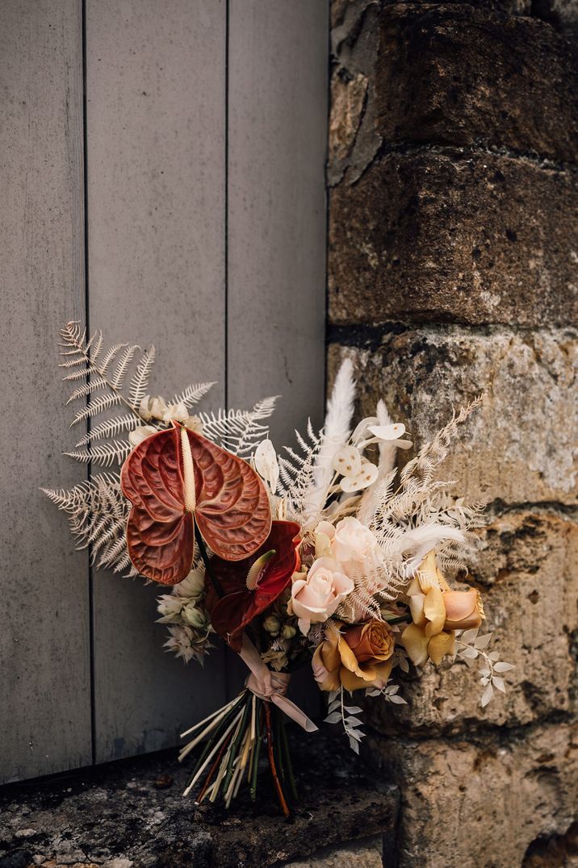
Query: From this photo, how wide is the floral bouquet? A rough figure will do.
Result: 15 inches
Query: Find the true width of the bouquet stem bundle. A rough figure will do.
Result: 4 inches
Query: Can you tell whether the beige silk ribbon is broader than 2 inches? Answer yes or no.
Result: no
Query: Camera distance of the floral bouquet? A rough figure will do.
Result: 36 inches
